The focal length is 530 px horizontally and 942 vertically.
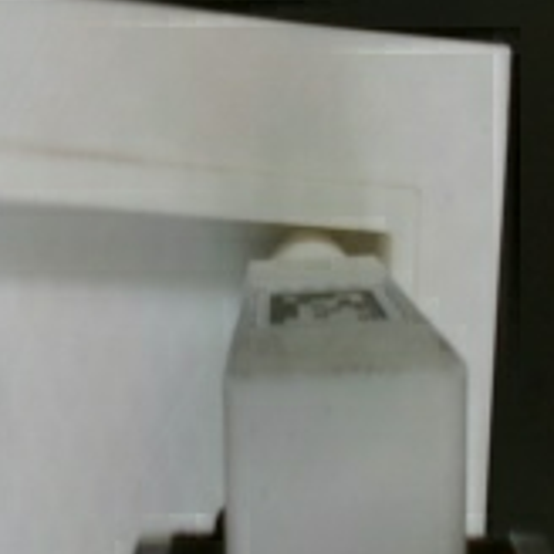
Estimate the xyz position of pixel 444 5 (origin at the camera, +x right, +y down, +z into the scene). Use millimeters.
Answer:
(48, -44, 153)

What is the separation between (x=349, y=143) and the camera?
129 mm

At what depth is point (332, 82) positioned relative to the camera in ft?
0.421

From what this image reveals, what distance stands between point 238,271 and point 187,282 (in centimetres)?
1.5

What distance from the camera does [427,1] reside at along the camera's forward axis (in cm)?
15.3

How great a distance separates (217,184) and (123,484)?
0.220 feet

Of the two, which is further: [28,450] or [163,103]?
[28,450]

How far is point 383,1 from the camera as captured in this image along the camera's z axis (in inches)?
6.04

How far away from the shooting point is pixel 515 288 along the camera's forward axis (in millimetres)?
159

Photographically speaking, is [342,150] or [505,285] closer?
[342,150]

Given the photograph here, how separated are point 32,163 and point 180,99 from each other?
0.120 feet

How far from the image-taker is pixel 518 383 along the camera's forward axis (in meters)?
0.161

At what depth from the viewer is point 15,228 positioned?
15.9 centimetres

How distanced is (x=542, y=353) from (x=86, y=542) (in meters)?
0.144

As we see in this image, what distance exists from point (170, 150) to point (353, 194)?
0.045 metres

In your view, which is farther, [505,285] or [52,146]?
[505,285]

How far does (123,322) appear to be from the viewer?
0.526 ft

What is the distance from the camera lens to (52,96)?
131 millimetres

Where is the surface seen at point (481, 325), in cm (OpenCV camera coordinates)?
(5.1, 0.7, 13.1)

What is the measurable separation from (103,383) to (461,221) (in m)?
0.105

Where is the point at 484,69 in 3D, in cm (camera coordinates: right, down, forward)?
(5.0, -2.8, 12.7)
